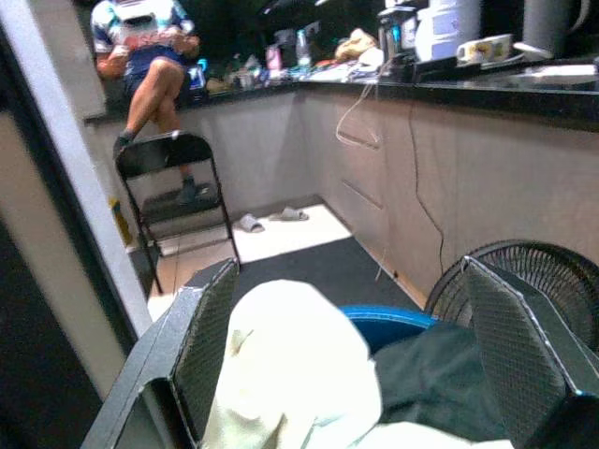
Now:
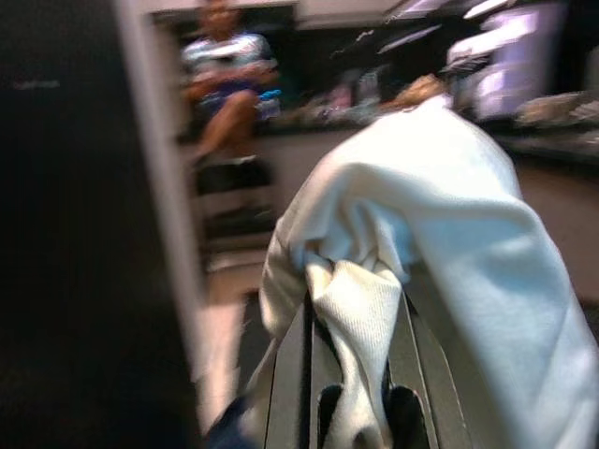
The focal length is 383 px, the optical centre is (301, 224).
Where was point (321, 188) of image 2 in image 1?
moved
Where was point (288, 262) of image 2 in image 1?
on the gripper
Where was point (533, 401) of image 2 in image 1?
out of view
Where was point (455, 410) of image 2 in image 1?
on the gripper
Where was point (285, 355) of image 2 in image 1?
on the gripper
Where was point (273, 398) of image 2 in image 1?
on the gripper
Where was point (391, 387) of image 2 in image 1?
on the gripper
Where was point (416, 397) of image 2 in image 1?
on the gripper
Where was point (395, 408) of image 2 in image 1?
on the gripper
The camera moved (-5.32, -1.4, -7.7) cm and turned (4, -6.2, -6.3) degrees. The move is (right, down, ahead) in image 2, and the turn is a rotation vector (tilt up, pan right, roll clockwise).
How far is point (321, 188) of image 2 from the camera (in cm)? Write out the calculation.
Same point in image 1: it moved, so can't triangulate
Depth by eye ≈ 9.4 cm
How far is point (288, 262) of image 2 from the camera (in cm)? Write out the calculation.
Same point in image 1: it moves with the camera, so can't triangulate
Depth by eye ≈ 9.8 cm
